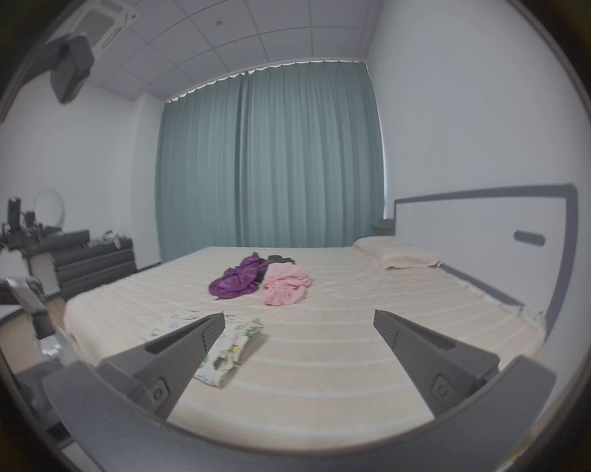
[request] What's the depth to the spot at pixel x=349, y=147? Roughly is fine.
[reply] Looks like 165 cm.
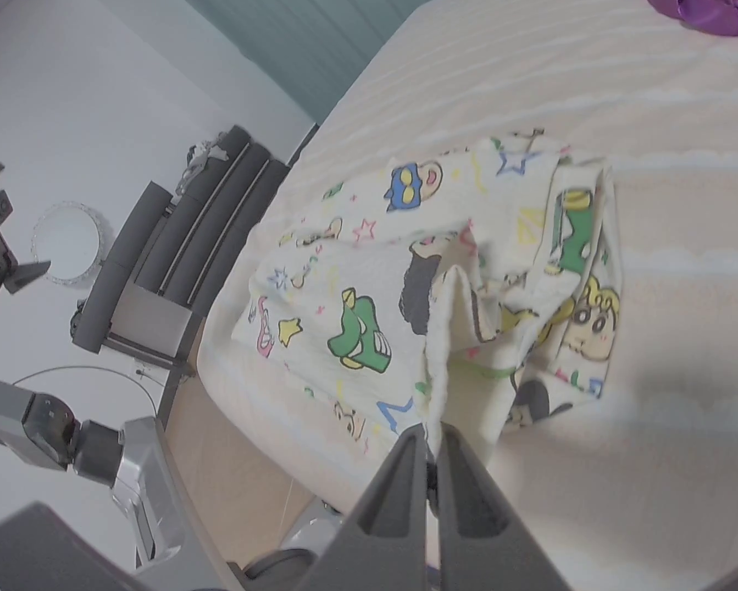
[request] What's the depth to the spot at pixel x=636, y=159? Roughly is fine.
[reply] Looks like 12 cm.
